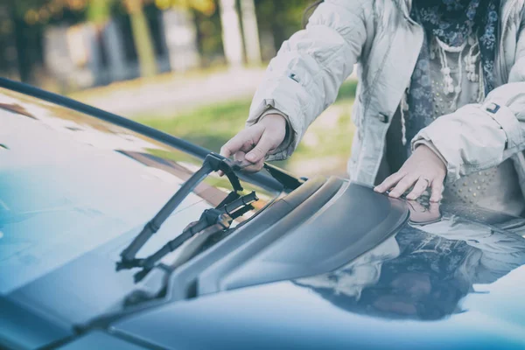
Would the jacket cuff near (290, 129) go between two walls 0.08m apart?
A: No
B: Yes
A
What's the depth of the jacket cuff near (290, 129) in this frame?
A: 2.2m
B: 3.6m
A
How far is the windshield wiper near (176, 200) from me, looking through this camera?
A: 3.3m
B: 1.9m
B
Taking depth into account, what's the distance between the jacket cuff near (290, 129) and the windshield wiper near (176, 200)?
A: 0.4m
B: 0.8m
A
